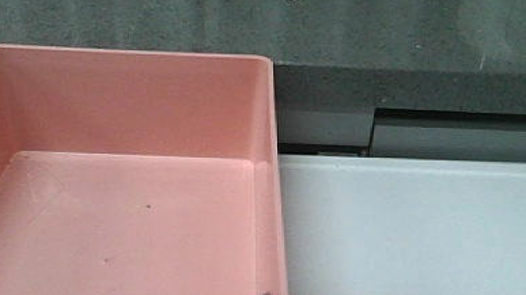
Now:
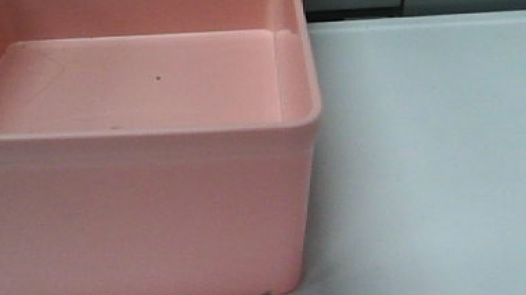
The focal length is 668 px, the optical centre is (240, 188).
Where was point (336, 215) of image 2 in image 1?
out of view
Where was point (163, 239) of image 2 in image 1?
out of view
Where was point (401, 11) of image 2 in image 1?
[368, 151]
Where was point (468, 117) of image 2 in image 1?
[416, 275]
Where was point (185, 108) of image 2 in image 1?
[170, 241]
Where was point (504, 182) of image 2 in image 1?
out of view
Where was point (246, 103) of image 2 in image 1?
[225, 241]
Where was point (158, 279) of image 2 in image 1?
out of view
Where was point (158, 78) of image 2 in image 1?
[148, 205]
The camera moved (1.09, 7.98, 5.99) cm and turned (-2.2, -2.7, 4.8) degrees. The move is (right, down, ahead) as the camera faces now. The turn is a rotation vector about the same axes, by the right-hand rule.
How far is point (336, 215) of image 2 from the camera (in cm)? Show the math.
Match in image 1: out of view, so can't triangulate
Depth by eye ≈ 36.3 cm
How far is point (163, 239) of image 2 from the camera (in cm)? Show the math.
Match in image 1: out of view, so can't triangulate
Depth by eye ≈ 28.8 cm
